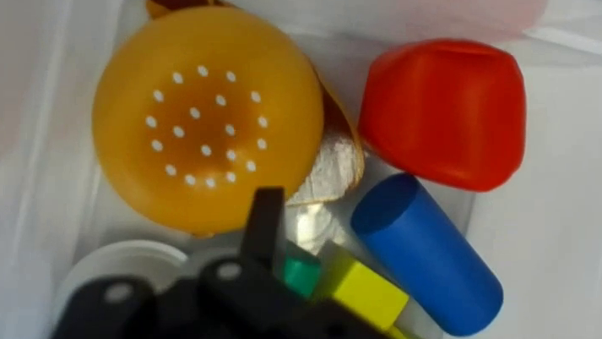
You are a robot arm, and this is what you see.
Question: Find the true width of the blue cylinder.
[a] 0.03 m [b] 0.01 m
Answer: [a]

Question: Is the orange bun more than 0.16 m in width?
[a] Yes [b] No
Answer: [b]

Question: Please, the length of the blue cylinder?
[a] 0.01 m [b] 0.04 m [c] 0.02 m [d] 0.07 m
Answer: [d]

Question: The blue cylinder — depth?
[a] 0.40 m [b] 0.22 m
Answer: [b]

Question: nearer the camera? the yellow block or the orange bun
[a] the yellow block [b] the orange bun
Answer: [b]

